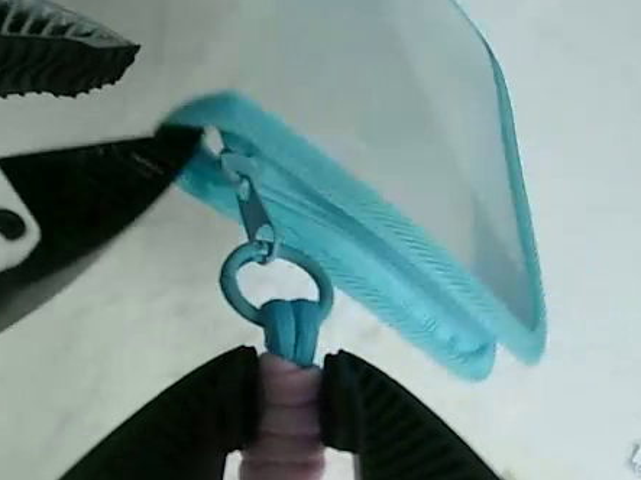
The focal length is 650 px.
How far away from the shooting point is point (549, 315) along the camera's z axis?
318 millimetres

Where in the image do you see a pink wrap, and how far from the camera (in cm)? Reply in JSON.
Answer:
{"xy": [278, 431], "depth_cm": 13.2}

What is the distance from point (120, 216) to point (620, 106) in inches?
11.42

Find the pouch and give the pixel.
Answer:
(410, 114)

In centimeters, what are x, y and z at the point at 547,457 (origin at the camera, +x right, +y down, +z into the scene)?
(10.8, 10.4, 30.6)

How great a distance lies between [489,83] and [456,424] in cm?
16.8

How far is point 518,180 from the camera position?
12.62 inches

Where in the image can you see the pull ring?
[264, 281]

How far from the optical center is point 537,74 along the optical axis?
33.8cm

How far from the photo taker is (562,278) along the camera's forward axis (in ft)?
1.060

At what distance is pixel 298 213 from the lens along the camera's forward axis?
0.578 ft

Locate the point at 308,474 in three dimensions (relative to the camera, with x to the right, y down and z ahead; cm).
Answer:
(-0.2, 4.9, 13.5)

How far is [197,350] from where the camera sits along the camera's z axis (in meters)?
0.277

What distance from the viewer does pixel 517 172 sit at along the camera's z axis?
0.323 meters

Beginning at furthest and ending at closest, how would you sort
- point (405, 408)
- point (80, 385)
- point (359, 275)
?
point (80, 385) → point (359, 275) → point (405, 408)

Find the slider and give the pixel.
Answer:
(249, 207)

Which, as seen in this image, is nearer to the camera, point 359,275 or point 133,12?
point 359,275

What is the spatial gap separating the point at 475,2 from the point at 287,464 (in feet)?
0.905

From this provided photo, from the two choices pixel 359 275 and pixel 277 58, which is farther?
pixel 277 58

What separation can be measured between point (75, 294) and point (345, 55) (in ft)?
0.522

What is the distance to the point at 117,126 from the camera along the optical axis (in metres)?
0.283
